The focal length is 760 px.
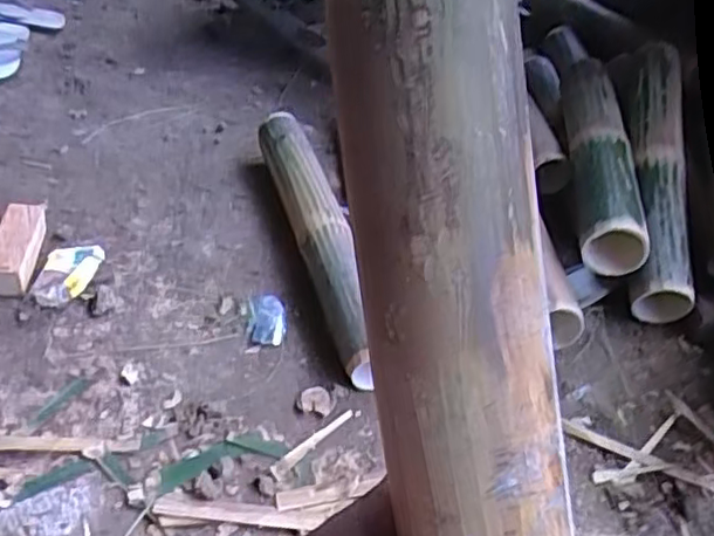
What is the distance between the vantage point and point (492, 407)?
0.832 ft

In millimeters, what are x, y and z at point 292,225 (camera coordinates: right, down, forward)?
(-89, -59, 1034)

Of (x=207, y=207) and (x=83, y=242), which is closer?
(x=83, y=242)

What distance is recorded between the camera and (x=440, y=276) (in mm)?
250

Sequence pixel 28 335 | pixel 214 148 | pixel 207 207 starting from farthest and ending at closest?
pixel 214 148 → pixel 207 207 → pixel 28 335

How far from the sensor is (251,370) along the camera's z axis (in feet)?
2.847

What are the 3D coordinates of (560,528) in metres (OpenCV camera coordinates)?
(0.073, 0.094, 0.273)

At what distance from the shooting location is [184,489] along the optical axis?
0.731m

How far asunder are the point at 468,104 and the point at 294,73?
1.468m

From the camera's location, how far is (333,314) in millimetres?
925

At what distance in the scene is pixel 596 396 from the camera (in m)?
0.861

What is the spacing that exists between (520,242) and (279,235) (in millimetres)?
811

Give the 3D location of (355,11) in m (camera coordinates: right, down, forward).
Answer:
(-0.001, -0.087, 0.255)

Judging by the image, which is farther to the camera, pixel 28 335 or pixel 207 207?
pixel 207 207

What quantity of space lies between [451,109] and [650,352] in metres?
0.786

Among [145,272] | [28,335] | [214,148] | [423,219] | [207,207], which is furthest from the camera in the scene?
[214,148]

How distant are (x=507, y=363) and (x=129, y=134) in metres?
1.243

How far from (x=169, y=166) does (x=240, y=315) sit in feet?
1.374

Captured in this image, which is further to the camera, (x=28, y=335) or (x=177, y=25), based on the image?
(x=177, y=25)

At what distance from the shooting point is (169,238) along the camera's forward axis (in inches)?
41.71

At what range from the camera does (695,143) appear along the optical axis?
114.4 centimetres

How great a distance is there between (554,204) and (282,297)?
0.475 meters

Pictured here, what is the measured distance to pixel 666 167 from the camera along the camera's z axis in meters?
1.097
